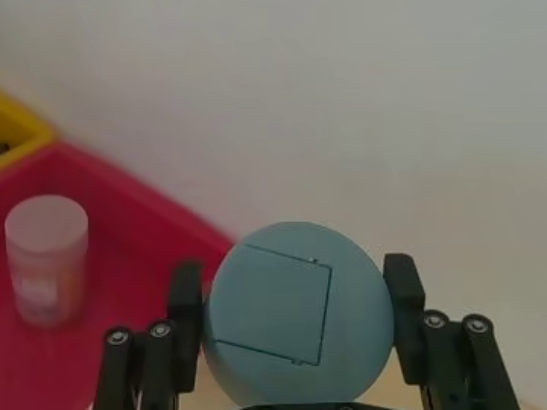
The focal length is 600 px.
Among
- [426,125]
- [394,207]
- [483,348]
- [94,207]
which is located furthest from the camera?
[94,207]

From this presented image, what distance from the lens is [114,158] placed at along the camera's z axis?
46.0cm

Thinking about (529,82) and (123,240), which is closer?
(529,82)

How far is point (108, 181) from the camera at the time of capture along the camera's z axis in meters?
0.432

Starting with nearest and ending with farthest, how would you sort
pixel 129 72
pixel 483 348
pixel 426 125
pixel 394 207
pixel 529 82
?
pixel 483 348 < pixel 529 82 < pixel 426 125 < pixel 394 207 < pixel 129 72

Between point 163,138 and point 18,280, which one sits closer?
point 18,280

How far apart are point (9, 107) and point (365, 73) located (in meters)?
0.308

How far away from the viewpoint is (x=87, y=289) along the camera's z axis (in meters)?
0.437

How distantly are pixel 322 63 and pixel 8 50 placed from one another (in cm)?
29.0

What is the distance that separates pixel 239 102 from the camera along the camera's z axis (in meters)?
0.371

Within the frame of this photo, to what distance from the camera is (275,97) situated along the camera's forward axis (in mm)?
353

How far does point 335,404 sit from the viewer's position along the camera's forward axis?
118 millimetres

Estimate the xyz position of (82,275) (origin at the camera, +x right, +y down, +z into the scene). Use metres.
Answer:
(-0.125, 0.046, 0.397)

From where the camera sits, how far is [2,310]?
0.411 metres

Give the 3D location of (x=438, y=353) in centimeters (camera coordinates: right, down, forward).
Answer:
(4.0, 3.6, 14.8)

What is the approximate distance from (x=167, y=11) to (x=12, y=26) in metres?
0.168

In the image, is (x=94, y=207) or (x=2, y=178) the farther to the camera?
(x=94, y=207)

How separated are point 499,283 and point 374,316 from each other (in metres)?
0.195

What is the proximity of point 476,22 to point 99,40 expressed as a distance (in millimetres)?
262

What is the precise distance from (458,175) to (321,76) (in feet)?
0.299

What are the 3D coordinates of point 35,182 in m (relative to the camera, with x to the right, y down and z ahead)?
(-0.175, -0.017, 0.439)

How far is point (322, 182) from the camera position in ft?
1.199

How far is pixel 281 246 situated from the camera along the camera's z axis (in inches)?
6.61
